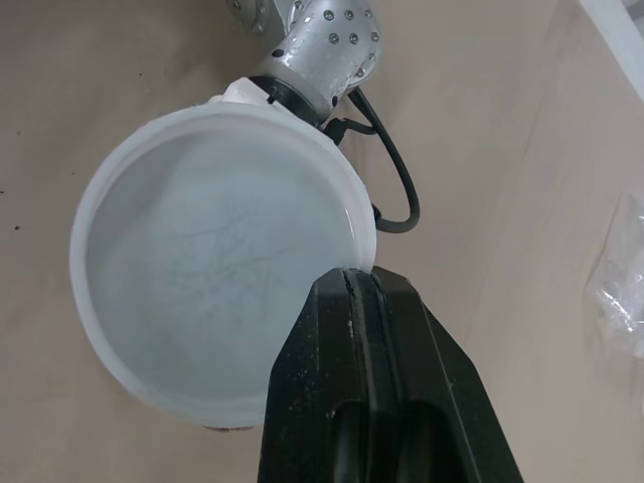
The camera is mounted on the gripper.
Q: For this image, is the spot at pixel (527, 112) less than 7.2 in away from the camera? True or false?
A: False.
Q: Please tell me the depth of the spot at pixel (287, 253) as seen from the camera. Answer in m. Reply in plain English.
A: Seen from the camera, the spot at pixel (287, 253) lies at a depth of 0.109 m.
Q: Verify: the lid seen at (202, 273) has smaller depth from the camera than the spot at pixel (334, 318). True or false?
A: False.
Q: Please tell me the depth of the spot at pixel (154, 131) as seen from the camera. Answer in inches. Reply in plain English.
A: The spot at pixel (154, 131) lies at roughly 3.6 in from the camera.
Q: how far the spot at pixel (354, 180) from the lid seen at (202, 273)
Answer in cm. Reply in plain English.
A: The distance separating the spot at pixel (354, 180) and the lid seen at (202, 273) is roughly 4.8 cm.
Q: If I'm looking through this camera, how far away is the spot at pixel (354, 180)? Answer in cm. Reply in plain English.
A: The z-distance from the camera to the spot at pixel (354, 180) is 10.0 cm.
